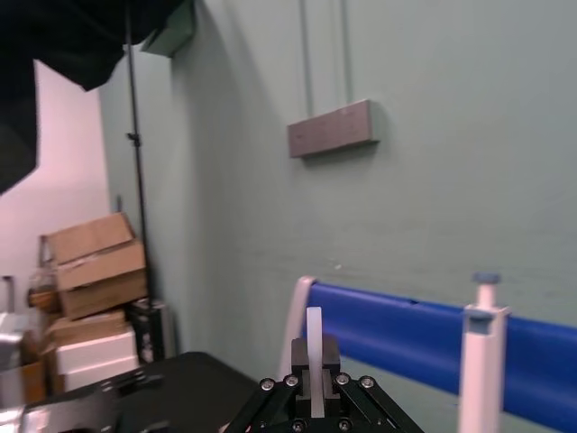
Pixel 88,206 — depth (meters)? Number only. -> 2.4
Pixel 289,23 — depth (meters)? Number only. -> 1.0
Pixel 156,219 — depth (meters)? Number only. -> 1.8
